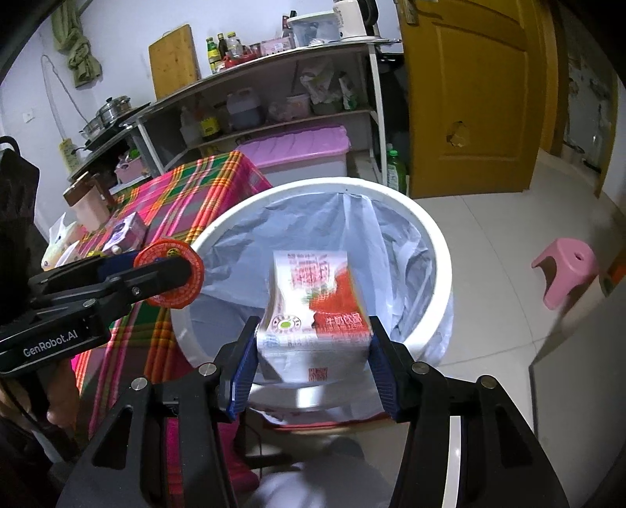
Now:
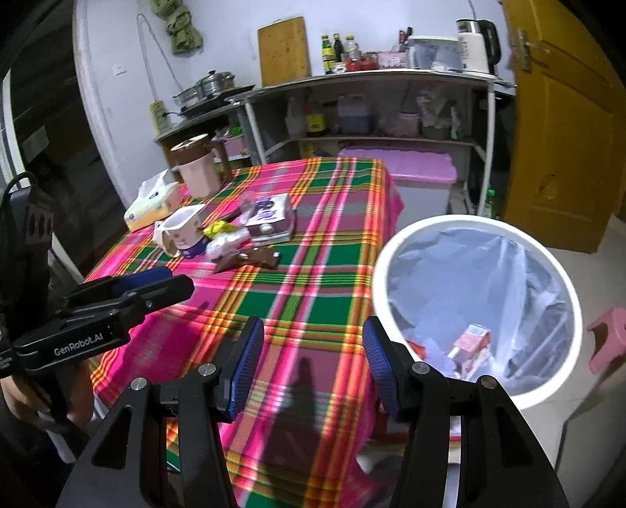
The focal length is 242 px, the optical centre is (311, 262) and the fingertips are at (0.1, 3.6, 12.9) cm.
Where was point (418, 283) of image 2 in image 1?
[256, 265]
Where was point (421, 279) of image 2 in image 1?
[260, 260]
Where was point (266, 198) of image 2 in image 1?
[121, 221]
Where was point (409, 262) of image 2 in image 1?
[235, 248]
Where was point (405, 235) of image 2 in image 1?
[219, 222]
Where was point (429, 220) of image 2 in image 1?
[252, 198]
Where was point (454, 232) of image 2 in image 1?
[283, 203]
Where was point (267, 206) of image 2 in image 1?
[119, 229]
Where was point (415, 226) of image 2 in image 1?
[232, 211]
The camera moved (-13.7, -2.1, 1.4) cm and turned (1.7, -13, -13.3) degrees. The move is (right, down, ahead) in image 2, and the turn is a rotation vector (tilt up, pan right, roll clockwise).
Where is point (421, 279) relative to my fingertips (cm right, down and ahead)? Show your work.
In image 1: (260, 260)
Lens distortion: too large to triangulate
Depth by eye ≈ 29.0 cm
Right of the camera ≈ 14.3 cm
Down from the camera ≈ 2.1 cm
From the fingertips = (right, down, depth) - fingertips = (14.3, 2.1, 29.0) - (0.1, 3.6, 12.9) = (14.2, -1.5, 16.1) cm
Is that point where the fingertips would close? no
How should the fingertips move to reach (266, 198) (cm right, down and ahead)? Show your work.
In image 1: (121, 221)
Lens distortion: too large to triangulate
Depth by eye ≈ 33.0 cm
Right of the camera ≈ -6.4 cm
Down from the camera ≈ -9.2 cm
From the fingertips = (right, down, depth) - fingertips = (-6.4, -9.2, 33.0) - (0.1, 3.6, 12.9) = (-6.5, -12.8, 20.1) cm
Is that point where the fingertips would close? no
